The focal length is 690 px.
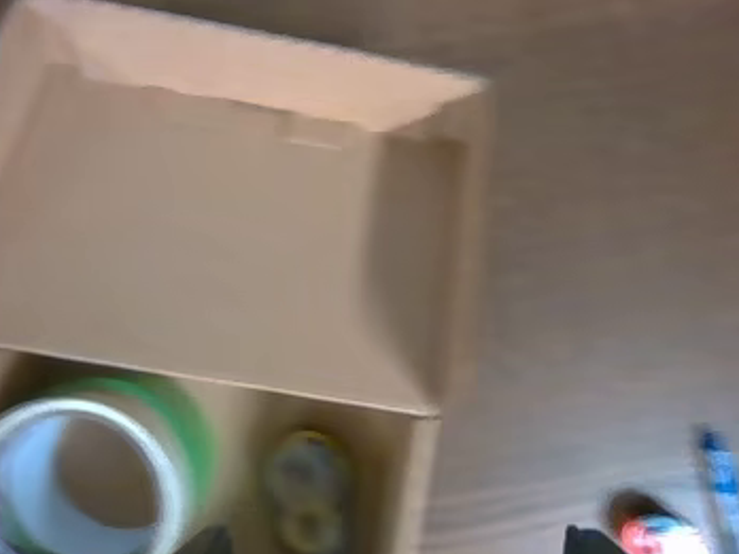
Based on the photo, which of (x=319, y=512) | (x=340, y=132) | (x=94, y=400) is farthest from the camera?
(x=319, y=512)

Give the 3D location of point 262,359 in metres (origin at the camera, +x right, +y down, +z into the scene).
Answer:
(-0.043, 0.034, 0.280)

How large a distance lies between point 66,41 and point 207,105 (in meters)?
0.063

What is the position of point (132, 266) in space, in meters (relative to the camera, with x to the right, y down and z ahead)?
(-0.097, -0.004, 0.289)

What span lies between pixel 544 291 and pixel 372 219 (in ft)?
0.385

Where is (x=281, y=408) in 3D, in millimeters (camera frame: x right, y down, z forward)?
(-46, 70, 367)

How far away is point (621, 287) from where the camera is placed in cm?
37.6

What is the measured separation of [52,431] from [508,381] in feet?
0.788

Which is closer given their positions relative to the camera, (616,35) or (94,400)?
(94,400)

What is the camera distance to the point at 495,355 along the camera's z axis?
371mm

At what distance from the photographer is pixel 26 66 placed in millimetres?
302

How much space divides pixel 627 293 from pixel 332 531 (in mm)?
206

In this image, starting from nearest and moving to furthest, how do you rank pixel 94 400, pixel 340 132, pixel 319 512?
pixel 94 400 → pixel 340 132 → pixel 319 512

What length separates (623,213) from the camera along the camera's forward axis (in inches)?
14.90

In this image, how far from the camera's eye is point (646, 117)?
38.3cm

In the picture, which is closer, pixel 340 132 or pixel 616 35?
pixel 340 132

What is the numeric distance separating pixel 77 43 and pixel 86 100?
24mm

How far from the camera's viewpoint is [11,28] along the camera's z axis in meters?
0.292

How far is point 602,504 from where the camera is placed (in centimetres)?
36.8

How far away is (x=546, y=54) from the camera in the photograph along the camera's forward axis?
383 millimetres

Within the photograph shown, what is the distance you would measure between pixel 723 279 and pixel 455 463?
0.183m

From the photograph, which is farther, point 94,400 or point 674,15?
point 674,15

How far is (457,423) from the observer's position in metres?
0.368
